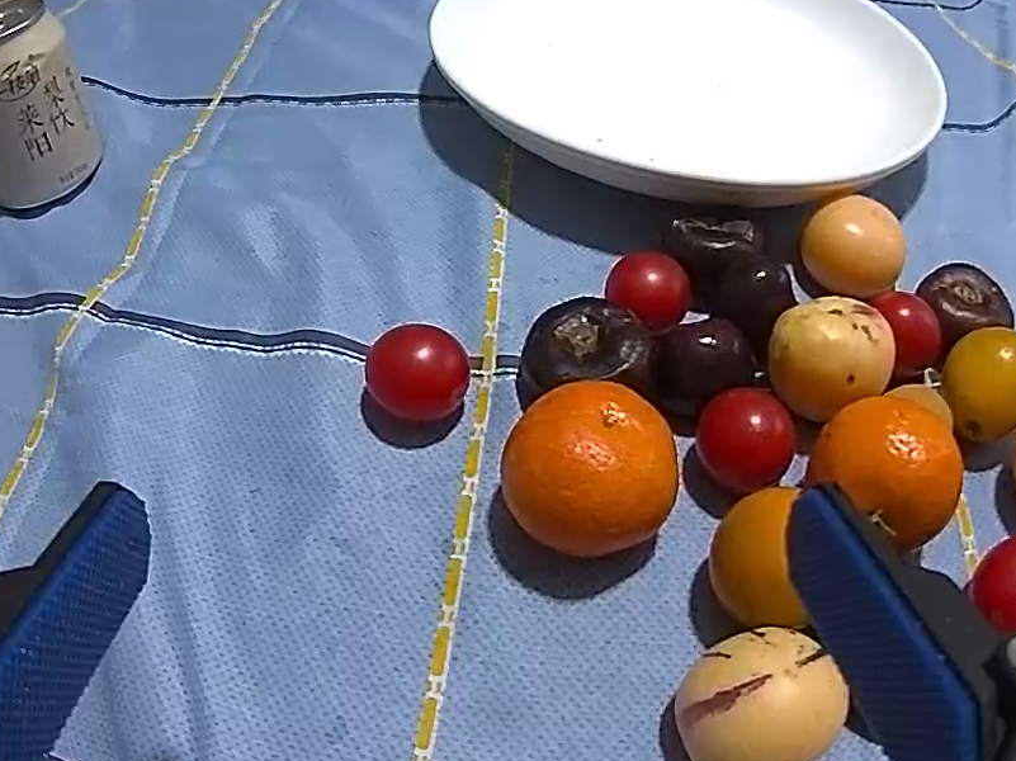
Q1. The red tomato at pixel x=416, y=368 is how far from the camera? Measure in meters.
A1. 0.228 meters

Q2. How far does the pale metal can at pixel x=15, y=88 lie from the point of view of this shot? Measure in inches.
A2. 11.6 inches

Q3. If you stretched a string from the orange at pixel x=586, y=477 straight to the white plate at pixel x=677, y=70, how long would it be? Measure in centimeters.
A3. 26.7 centimeters

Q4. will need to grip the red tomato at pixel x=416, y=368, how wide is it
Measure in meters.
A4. 0.031 meters

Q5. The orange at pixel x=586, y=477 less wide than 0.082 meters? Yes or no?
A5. yes

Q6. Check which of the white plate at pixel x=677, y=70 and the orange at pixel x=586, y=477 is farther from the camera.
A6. the white plate

